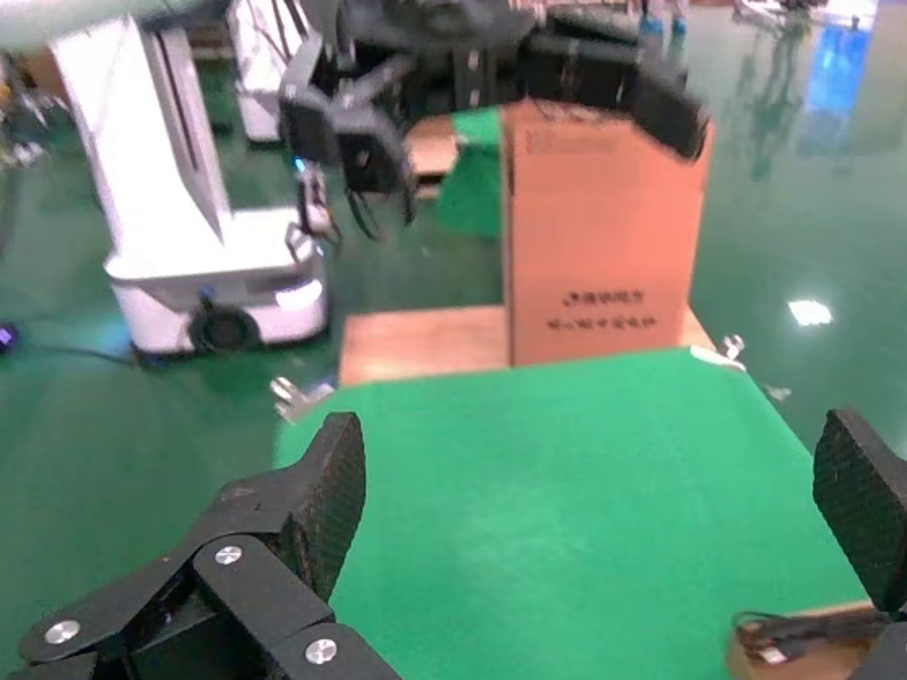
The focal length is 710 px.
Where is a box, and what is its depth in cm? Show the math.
Pixel: (603, 191)
Edges: (504, 232), (695, 253)
Apparent size = sqrt((695 - 504)^2 + (253 - 232)^2) = 192 px
Actual size ≈ 38.8 cm
Distance = focal length * actual size / apparent size = 710 * 38.8 / 192 = 143.5 cm
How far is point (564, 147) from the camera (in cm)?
128.0
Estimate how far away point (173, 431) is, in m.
1.79
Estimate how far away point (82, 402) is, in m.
1.88
